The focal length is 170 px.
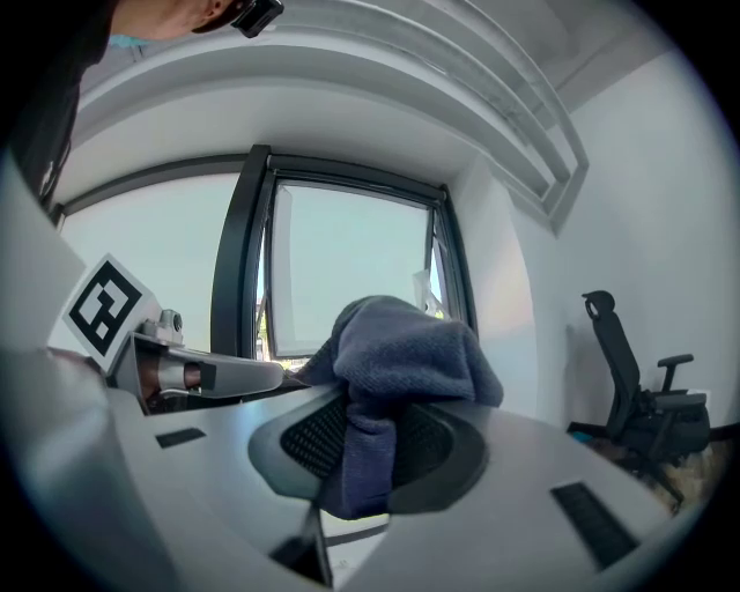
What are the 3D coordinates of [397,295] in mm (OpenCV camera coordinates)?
(134, 0, 910)

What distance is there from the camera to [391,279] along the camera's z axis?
88.9 centimetres

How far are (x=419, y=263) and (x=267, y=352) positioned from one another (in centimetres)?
87.8

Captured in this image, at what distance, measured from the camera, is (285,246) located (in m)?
0.685

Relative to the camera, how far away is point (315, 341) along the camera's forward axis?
77.8cm

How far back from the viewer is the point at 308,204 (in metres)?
0.698

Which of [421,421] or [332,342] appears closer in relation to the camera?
[421,421]

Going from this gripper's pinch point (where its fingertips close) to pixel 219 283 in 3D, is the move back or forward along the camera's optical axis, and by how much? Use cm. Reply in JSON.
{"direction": "forward", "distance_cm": 28.9}

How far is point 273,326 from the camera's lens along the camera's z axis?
2.286ft

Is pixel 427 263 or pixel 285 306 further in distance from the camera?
pixel 427 263

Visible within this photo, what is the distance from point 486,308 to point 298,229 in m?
0.860

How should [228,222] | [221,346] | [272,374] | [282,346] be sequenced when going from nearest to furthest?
[272,374], [221,346], [228,222], [282,346]

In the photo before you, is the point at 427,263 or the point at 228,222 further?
the point at 427,263

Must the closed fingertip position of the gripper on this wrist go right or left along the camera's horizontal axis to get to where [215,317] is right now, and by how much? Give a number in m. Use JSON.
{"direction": "left", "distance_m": 0.414}

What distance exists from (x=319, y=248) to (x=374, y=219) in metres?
0.304

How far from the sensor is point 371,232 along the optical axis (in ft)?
2.707

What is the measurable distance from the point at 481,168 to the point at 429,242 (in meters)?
0.455

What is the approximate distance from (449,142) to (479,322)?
799 millimetres

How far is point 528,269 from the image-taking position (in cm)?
49.4

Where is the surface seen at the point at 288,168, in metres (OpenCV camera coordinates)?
(-0.323, -0.495, 0.552)

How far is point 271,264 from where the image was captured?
659 mm

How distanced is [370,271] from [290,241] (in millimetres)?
391

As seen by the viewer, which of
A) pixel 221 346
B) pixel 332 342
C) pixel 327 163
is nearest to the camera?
pixel 332 342

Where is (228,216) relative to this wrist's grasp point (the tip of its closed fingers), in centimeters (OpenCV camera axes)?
(-44.4, -30.1, 32.5)

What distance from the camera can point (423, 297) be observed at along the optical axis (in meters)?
0.928

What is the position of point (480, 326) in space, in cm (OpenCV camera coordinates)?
(46.6, 13.4, 67.3)

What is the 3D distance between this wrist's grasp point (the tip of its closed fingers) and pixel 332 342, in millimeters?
29
